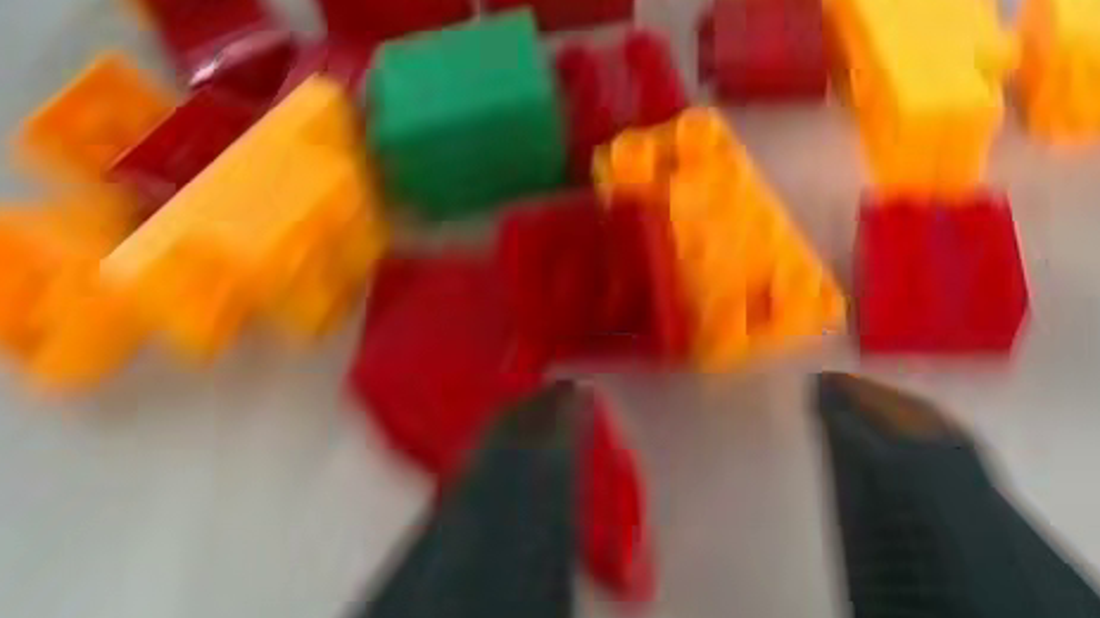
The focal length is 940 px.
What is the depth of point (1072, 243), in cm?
19.3
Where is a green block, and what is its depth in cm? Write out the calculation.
Location: (466, 131)
Endpoints: (371, 141), (556, 97)
Apparent size = √((556 - 371)² + (141 - 97)²) = 190 px
Actual size ≈ 3.8 cm
Distance = focal length × actual size / apparent size = 940 × 3.8 / 190 = 18.8 cm
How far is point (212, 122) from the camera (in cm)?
20.6
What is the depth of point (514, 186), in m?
0.20
